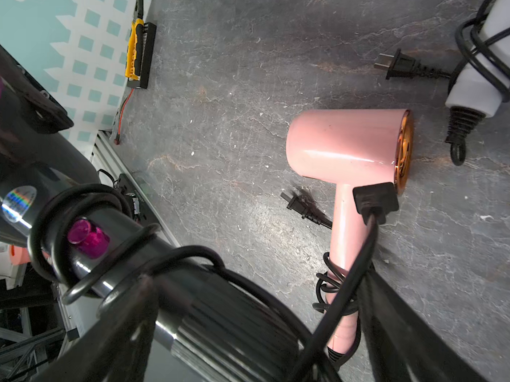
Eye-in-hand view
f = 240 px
[INFO] the pink hair dryer distance from fingertips: 0.166 m
